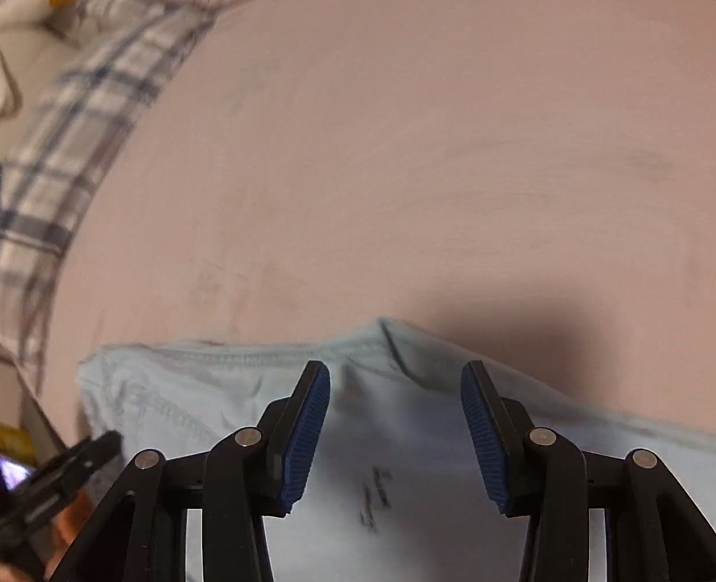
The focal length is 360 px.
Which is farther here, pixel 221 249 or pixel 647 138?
pixel 221 249

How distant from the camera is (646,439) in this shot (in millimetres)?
99

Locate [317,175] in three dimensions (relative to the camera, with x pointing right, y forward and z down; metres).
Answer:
(-0.027, 0.217, -0.073)

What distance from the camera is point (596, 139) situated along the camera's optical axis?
0.151 meters

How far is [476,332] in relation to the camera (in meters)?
0.149

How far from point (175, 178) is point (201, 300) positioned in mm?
150

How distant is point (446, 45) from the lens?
22.0 cm

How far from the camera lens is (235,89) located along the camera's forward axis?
1.025ft

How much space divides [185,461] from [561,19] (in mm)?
358

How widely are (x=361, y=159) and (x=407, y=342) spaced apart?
118 mm

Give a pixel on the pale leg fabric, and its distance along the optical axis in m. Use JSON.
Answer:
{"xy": [399, 547], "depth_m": 0.128}

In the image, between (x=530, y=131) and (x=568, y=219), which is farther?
(x=530, y=131)

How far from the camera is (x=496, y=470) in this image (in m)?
0.072

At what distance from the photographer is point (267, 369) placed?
18.3 centimetres

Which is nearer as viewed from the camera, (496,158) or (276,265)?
(496,158)

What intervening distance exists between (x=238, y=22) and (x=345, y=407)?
57.6 cm

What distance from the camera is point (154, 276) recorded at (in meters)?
0.254

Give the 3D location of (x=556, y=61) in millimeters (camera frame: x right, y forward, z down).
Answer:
(134, 178, -160)
